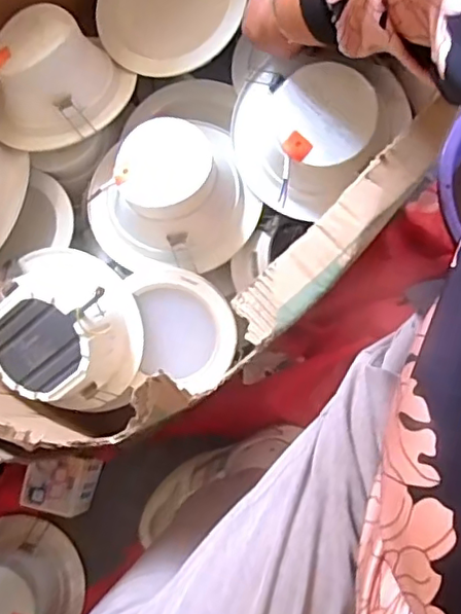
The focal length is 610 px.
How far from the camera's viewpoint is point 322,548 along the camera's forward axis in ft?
1.193

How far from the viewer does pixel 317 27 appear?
1.588ft

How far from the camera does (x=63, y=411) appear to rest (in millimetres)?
672

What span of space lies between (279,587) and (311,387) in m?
0.393

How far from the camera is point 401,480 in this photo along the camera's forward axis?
0.243 meters

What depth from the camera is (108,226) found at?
2.100 ft

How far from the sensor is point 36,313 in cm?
59.4

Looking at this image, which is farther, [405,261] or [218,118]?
[405,261]

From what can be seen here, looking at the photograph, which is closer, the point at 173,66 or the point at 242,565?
the point at 242,565

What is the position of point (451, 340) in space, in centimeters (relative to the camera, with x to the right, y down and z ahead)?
(8.6, 1.3, 23.8)

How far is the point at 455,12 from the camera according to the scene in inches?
11.48

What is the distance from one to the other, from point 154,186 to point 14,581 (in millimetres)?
469

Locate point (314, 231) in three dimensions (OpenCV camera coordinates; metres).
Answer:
(0.068, -0.061, 0.489)

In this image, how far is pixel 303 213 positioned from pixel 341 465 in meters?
0.330

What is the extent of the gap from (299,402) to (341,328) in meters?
0.109

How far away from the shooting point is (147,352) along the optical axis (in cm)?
65.6

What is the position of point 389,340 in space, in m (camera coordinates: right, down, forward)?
(0.116, 0.024, 0.446)

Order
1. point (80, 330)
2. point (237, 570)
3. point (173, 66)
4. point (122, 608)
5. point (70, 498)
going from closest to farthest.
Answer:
point (237, 570), point (122, 608), point (80, 330), point (173, 66), point (70, 498)

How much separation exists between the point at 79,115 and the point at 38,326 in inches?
8.79

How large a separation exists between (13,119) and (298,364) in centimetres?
43.3

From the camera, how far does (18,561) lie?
733mm

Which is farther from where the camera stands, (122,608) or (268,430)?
(268,430)

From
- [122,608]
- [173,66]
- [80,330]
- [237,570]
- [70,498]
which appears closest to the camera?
[237,570]
